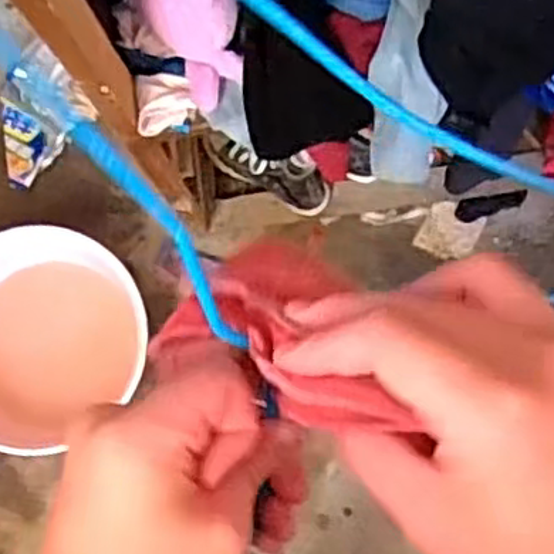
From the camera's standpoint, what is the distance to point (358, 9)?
94.9 cm

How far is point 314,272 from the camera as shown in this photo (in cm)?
37.8

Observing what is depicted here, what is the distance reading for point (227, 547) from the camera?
0.304m

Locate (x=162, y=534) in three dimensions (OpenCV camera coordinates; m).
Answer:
(-0.041, 0.091, 0.295)

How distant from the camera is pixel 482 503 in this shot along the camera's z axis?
26.1 centimetres

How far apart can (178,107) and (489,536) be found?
2.664 feet

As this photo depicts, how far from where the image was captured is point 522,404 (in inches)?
9.91

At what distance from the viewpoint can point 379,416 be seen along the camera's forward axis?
0.297 metres

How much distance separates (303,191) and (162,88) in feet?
1.476

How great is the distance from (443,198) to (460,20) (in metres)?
0.574

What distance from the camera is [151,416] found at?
11.93 inches

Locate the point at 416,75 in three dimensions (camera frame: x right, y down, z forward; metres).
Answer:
(0.145, -0.204, 0.937)

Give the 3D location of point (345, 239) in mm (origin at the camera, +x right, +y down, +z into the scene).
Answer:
(117, -59, 1489)

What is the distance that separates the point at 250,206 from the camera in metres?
1.453

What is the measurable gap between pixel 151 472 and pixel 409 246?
4.019 ft

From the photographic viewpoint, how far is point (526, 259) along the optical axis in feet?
4.753
